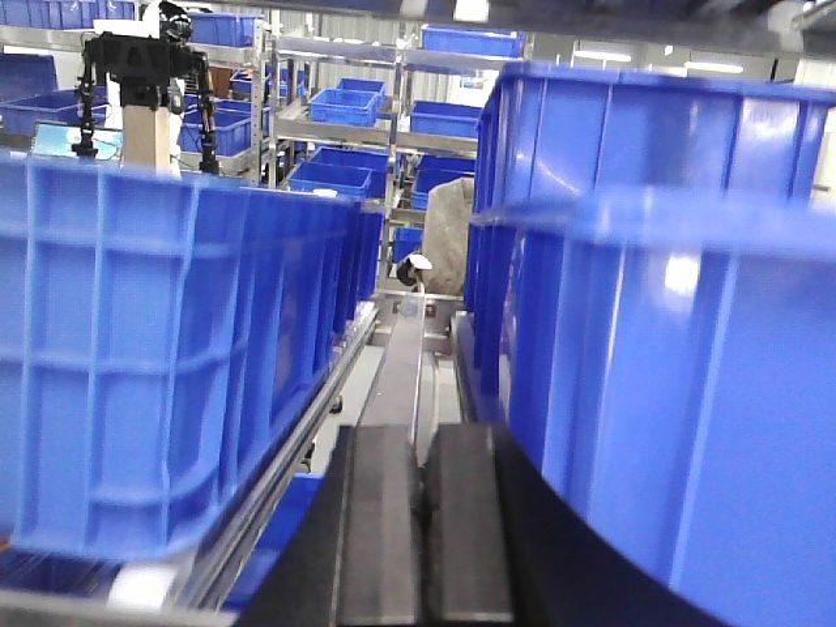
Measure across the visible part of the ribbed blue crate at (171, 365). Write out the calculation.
Actual span ≈ 16.1 cm
Endpoints: (152, 560), (191, 174)
Apparent span = sqrt((191 - 152)^2 + (560 - 174)^2) = 388 px
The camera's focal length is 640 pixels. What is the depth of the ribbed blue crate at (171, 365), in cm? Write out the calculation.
Depth = focal length * actual span / apparent span = 640 * 16.1 / 388 = 26.6 cm
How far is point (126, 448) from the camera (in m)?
0.266
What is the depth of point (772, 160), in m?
0.656
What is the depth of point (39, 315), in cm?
24.9
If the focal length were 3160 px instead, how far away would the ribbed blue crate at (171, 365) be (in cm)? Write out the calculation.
Depth = focal length * actual span / apparent span = 3160 * 16.1 / 388 = 131.1 cm
